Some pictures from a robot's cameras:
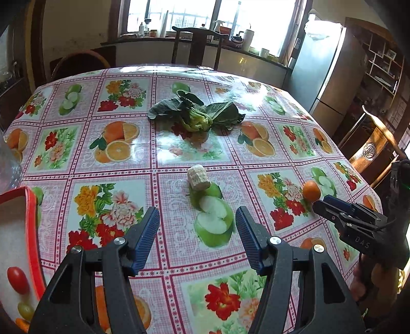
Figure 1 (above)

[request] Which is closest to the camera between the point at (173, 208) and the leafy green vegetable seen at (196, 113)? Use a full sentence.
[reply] Comparing how far the point at (173, 208) and the leafy green vegetable seen at (196, 113) are from the camera, the nearer is the point at (173, 208).
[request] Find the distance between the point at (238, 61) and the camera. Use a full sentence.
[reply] Judging by eye, the point at (238, 61) is 121.5 cm from the camera.
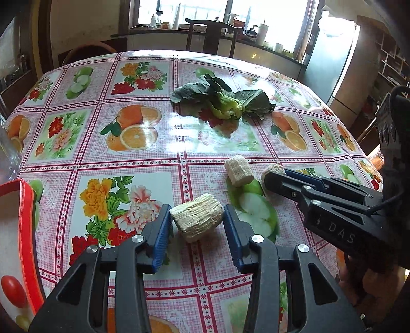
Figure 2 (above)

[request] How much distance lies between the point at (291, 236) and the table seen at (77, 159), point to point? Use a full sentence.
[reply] Between the point at (291, 236) and the table seen at (77, 159), the distance is 24.8 cm.
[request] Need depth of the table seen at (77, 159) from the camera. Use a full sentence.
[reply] The table seen at (77, 159) has a depth from the camera of 14.6 cm.
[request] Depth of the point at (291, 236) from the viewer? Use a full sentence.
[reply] The distance from the camera to the point at (291, 236) is 12.6 cm.
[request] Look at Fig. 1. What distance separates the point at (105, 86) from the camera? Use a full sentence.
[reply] From the lens, the point at (105, 86) is about 26.0 cm away.
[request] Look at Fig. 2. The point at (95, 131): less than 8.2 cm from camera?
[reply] No
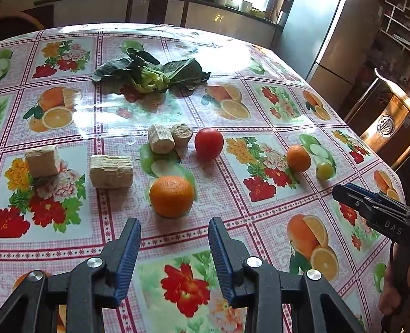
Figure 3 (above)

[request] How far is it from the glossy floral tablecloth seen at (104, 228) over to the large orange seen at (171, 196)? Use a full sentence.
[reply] A straight line from the glossy floral tablecloth seen at (104, 228) to the large orange seen at (171, 196) would be 6.0 cm long.
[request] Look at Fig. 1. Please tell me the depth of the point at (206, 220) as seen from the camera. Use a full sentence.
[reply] From where the picture was taken, the point at (206, 220) is about 16.9 cm away.
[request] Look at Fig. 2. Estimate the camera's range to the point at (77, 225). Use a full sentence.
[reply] From the lens, the point at (77, 225) is about 10.4 cm away.
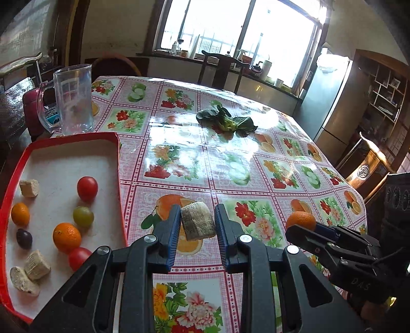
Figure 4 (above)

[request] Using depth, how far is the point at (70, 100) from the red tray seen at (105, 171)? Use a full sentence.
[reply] distance from the point at (70, 100) to the red tray seen at (105, 171) is roughly 15.5 cm
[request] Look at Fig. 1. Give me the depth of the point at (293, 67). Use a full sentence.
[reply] From the lens, the point at (293, 67) is about 120.0 cm away.
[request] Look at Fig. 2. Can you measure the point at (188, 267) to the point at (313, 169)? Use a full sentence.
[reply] The actual distance between the point at (188, 267) and the point at (313, 169) is close to 21.9 cm.
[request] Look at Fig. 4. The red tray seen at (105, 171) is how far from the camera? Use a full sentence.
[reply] Relative to the camera, the red tray seen at (105, 171) sits at a depth of 21.9 cm.
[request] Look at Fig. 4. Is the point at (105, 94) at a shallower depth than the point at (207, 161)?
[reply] No
